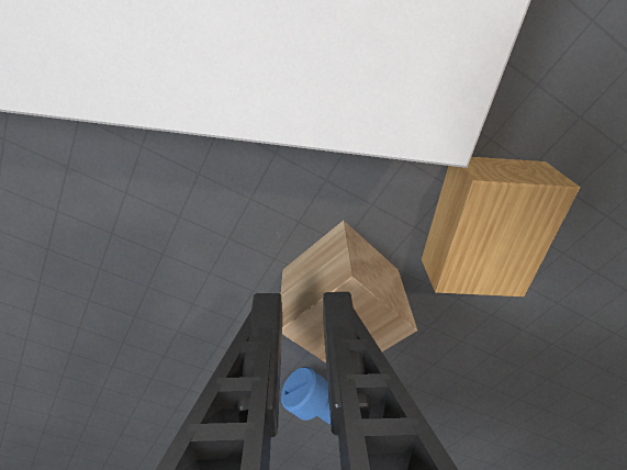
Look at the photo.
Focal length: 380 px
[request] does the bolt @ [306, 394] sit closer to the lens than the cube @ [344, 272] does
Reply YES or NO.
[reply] NO
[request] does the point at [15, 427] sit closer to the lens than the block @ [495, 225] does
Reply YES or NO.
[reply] NO
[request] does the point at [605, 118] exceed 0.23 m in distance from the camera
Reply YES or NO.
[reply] NO
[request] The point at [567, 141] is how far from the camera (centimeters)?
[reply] 13.3
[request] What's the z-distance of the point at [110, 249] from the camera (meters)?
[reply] 0.155
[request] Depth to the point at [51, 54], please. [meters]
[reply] 0.076
